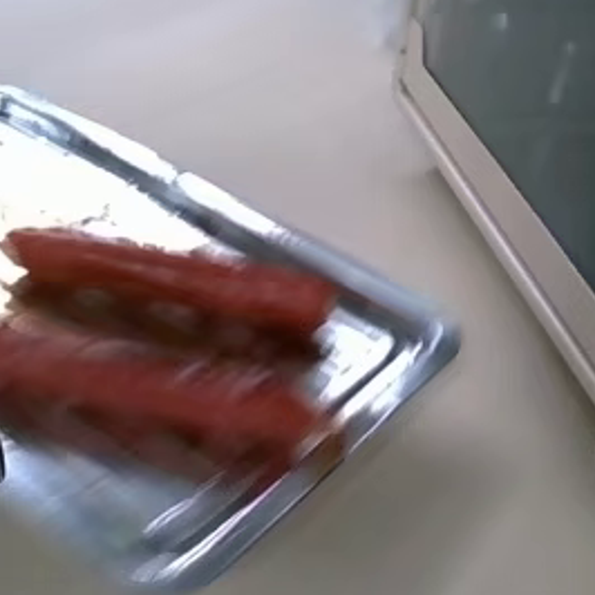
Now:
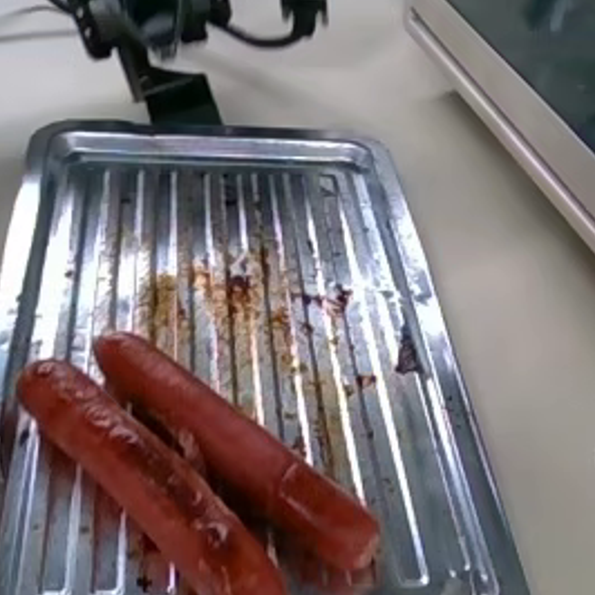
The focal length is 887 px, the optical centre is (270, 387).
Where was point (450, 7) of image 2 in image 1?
[435, 84]
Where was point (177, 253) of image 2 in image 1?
hidden
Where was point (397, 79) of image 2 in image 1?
[387, 147]
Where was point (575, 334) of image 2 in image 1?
[554, 453]
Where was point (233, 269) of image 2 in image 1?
hidden
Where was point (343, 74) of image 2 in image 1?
[330, 142]
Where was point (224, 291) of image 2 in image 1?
hidden
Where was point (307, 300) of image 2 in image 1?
hidden
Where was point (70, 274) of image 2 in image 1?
hidden
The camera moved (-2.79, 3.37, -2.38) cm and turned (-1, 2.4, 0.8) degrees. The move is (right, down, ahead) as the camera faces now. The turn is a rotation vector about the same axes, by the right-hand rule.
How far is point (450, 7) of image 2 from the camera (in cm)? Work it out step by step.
Match in image 1: (435, 84)
Lens distortion: small
With the camera's turn undone = (435, 84) rotated by (1, -2.4, -0.8) degrees = (393, 67)
Disparity in y = 67 − 7 = 60 px
Pixels from centre = 67 − 387 = -320 px
Depth = (focal length × move down − pixels from centre × move ahead) / disparity = (887 × 3.37 − (-320) × (-2.38)) / 60 = (2989.19 − 761.6) / 60 = 2227.59 / 60 = 37.1 cm
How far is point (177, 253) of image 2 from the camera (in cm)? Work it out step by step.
Match in image 1: hidden, so can't triangulate
Estimated depth ≈ 32.3 cm
